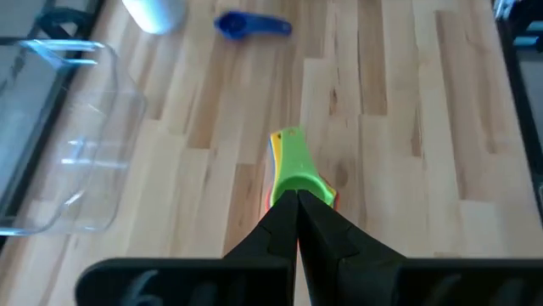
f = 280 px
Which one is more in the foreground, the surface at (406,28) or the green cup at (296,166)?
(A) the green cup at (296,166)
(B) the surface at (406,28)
A
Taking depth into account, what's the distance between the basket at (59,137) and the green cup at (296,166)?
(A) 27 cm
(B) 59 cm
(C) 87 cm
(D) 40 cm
D
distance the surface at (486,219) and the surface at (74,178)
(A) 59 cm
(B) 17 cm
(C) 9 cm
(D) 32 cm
A
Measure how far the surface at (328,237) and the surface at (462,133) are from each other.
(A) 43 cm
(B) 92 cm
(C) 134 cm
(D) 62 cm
A
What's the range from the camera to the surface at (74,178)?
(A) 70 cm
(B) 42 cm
B
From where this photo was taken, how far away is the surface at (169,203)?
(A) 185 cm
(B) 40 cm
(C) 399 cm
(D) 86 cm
B
